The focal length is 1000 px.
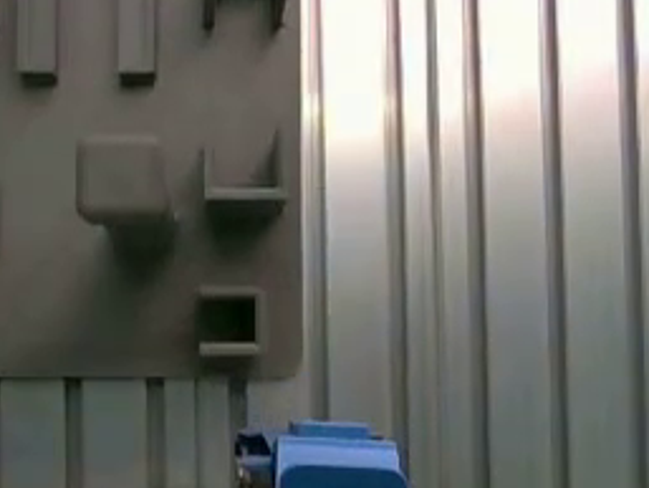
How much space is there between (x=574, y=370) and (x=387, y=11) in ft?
0.660

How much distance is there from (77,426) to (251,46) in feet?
0.663

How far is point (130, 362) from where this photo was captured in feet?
1.543

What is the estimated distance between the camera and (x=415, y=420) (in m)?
0.488

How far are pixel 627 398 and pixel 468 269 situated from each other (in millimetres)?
102

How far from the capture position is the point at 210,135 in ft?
1.597

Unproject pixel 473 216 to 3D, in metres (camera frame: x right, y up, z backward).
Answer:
(0.073, 0.013, -0.505)

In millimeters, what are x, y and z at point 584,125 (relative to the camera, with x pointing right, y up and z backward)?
(129, 58, -518)

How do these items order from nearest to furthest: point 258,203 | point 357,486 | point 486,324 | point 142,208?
point 357,486 < point 142,208 < point 258,203 < point 486,324

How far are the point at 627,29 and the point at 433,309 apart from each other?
17.4 centimetres

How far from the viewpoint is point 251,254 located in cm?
48.5

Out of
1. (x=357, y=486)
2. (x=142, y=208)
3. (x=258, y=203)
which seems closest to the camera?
(x=357, y=486)

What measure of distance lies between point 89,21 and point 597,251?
0.896ft

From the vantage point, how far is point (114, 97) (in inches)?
19.03

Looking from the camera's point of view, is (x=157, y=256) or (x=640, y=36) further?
(x=640, y=36)

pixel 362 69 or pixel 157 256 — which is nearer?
pixel 157 256

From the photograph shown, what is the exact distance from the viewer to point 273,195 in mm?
451

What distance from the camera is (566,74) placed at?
52.1 centimetres

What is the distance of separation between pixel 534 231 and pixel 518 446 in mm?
107

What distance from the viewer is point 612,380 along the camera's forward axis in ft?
1.644

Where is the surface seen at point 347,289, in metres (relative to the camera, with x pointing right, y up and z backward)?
(0.011, -0.023, -0.493)

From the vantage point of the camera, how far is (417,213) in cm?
50.3
